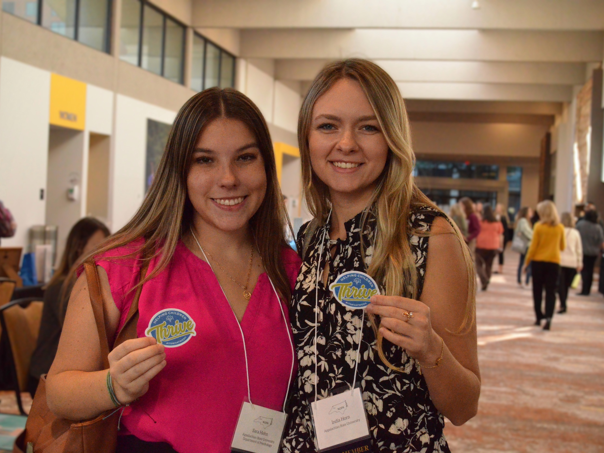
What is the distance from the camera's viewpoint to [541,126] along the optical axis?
30632 millimetres

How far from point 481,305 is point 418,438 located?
9.30 m

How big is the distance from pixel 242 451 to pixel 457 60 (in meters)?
15.9

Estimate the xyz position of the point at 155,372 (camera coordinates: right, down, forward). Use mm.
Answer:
(-334, 333, 1430)

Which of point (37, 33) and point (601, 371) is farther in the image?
point (37, 33)

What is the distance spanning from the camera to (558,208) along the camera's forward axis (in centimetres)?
2272

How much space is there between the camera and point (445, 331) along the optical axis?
1.65 meters

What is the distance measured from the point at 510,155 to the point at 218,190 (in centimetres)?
3039

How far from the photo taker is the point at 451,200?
41.3 metres

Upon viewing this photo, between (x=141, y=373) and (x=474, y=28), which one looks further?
(x=474, y=28)

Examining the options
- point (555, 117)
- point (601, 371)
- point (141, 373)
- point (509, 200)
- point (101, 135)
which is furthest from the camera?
point (509, 200)

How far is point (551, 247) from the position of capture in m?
8.15

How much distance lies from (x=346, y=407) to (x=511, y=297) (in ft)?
35.8

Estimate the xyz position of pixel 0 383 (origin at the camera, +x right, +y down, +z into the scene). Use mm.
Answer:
(-2463, 1280, 5103)

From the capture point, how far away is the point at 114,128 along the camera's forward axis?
12.6 m

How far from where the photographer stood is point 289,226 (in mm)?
2123

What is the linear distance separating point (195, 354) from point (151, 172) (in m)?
13.0

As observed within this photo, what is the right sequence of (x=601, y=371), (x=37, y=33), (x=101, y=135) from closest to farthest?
(x=601, y=371), (x=37, y=33), (x=101, y=135)

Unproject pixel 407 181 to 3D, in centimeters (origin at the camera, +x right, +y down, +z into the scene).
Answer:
(29, -13, 177)

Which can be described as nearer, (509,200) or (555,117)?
(555,117)

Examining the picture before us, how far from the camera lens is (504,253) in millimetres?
25577

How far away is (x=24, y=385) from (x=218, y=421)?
2.37 metres

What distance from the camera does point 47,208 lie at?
11896mm
